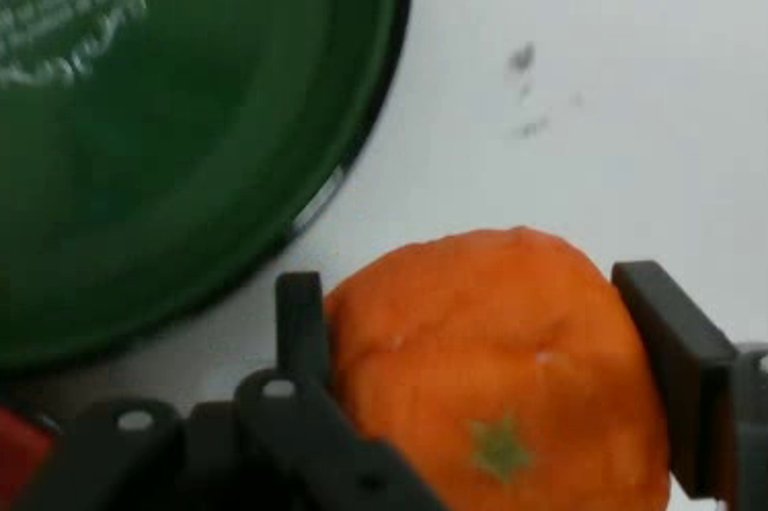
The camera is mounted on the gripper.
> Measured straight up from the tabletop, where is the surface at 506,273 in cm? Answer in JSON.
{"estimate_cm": 15.5}
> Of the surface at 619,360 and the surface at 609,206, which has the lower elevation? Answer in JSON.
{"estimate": "surface at 609,206"}
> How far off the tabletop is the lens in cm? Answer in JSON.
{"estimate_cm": 33.6}
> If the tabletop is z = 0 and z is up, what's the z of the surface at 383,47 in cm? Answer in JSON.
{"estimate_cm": 3.2}
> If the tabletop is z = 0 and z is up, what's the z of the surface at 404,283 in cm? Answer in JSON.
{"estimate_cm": 15.2}
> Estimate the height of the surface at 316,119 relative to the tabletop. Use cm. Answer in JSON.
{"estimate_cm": 2.0}
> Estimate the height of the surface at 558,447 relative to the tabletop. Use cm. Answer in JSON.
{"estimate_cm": 16.8}
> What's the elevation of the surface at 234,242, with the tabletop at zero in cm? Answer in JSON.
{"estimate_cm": 2.4}
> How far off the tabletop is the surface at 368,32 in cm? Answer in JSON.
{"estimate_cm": 2.8}
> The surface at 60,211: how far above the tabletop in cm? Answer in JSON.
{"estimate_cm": 0.0}
